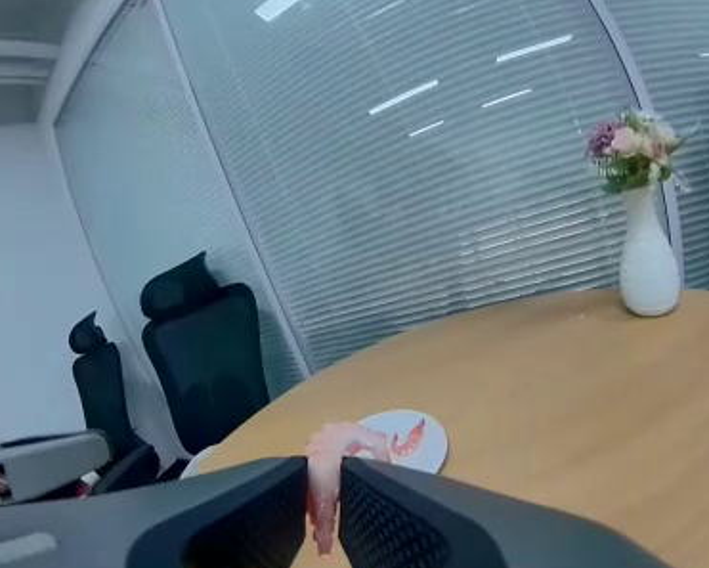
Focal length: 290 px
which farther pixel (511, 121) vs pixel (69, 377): Pixel (69, 377)
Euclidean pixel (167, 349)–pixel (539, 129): 49.3 inches
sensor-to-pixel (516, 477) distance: 8.8 inches
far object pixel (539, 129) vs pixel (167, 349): Pixel (167, 349)
